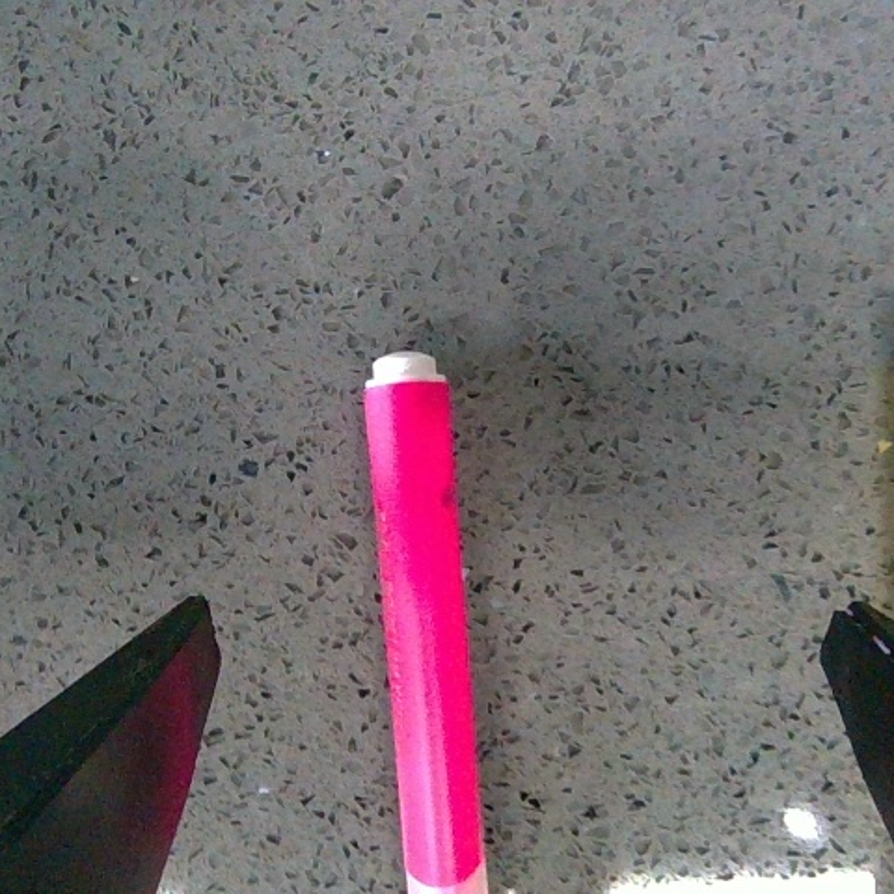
the pink pen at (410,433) distance from fingertips	4.3 cm.
